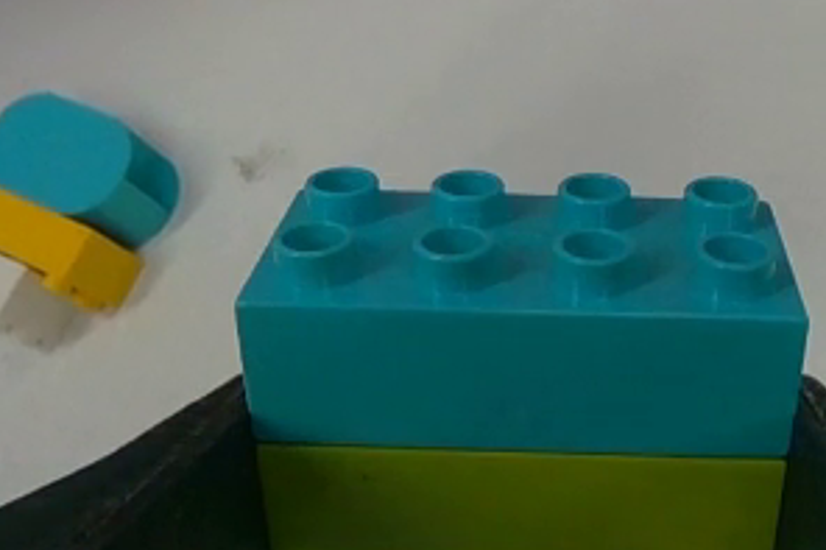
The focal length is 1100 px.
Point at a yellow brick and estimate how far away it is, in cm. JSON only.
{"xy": [90, 269], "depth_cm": 36.3}
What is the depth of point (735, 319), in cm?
11.6
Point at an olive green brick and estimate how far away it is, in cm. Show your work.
Location: (344, 506)
Edge pixels: (267, 503), (775, 519)
Span in pixels = sqrt((775 - 267)**2 + (519 - 503)**2) = 508 px
True span ~ 6.0 cm
Depth = focal length * true span / span in pixels = 1100 * 6.0 / 508 = 13.0 cm
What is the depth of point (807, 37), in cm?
35.4
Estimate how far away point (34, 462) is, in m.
0.367
